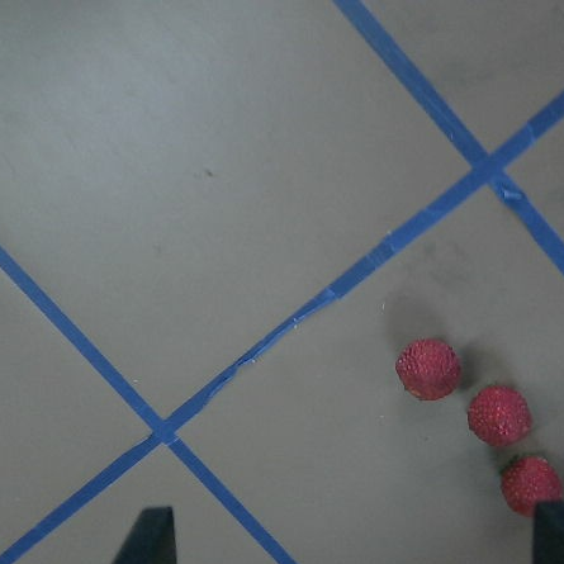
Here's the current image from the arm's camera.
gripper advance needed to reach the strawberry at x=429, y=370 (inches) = 5.3
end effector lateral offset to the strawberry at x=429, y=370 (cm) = right: 4.7
